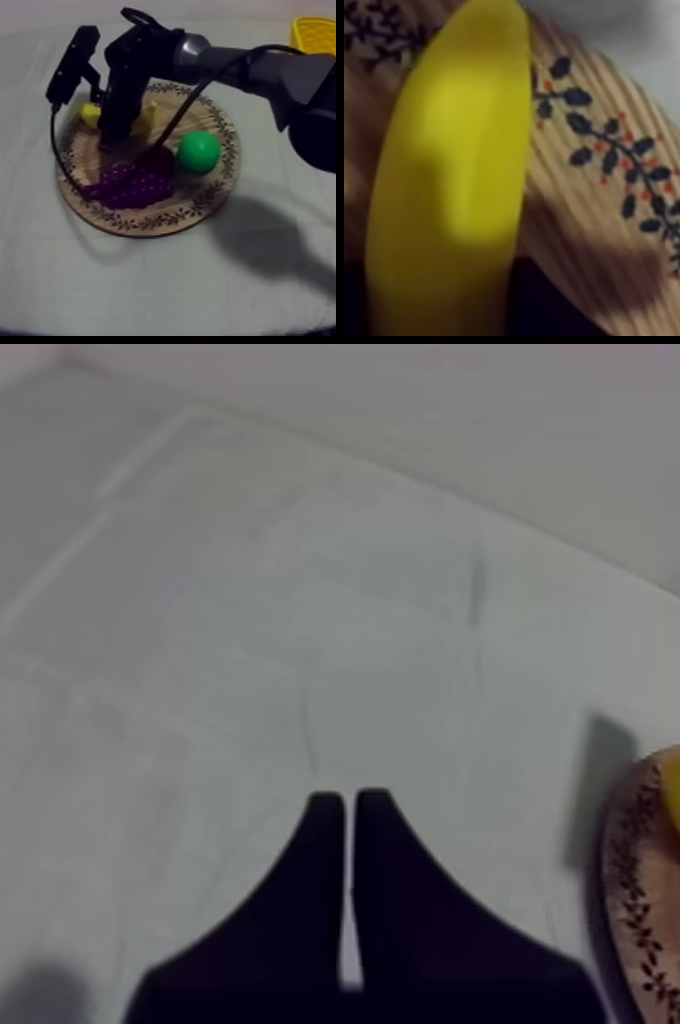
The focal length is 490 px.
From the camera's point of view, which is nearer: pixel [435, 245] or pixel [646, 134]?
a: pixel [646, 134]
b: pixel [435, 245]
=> b: pixel [435, 245]
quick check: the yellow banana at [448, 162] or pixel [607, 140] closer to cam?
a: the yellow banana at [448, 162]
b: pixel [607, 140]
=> a: the yellow banana at [448, 162]
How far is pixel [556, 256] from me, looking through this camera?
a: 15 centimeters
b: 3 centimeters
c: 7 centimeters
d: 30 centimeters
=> a: 15 centimeters
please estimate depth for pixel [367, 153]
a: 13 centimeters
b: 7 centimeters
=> a: 13 centimeters
